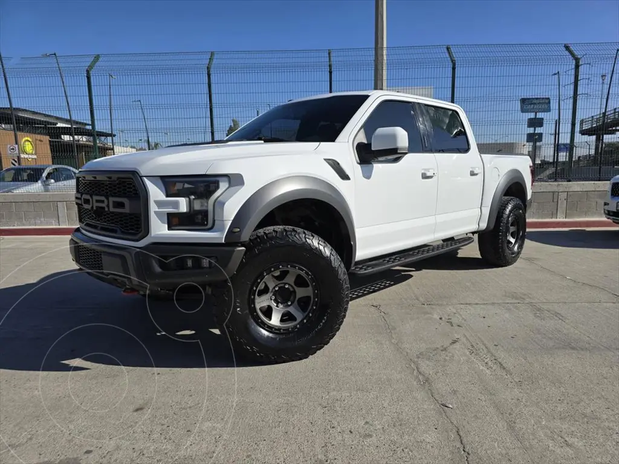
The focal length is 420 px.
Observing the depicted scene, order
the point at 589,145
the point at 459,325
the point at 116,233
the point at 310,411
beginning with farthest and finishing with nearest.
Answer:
the point at 589,145 > the point at 459,325 > the point at 116,233 > the point at 310,411

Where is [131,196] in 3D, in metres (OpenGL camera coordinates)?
(-1.17, 0.23, -2.79)

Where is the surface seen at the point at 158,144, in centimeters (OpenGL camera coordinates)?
(-327, 191, -916)

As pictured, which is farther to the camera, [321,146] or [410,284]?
[410,284]

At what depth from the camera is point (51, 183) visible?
10.6 metres

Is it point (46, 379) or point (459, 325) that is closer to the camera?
point (46, 379)

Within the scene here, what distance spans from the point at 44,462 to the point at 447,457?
1.99 m

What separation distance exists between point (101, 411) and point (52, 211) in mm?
9084

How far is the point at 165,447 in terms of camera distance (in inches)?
85.9

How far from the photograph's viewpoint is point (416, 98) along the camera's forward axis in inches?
175

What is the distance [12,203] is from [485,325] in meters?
10.8

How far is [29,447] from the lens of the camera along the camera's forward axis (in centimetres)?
219

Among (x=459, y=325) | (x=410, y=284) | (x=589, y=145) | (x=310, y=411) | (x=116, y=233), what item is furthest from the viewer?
(x=589, y=145)

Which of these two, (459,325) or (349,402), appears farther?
(459,325)

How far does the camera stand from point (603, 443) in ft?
7.21

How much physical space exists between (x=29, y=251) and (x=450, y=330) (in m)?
7.28

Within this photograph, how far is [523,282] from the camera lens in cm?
513

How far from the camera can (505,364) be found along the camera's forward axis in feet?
10.0

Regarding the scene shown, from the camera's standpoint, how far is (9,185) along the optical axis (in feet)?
35.8

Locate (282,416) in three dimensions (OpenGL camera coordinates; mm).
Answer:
(-155, -1067, -2439)

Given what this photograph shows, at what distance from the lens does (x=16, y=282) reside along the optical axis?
528 centimetres

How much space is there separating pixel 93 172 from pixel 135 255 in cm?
88

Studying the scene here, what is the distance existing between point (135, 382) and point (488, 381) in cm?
236
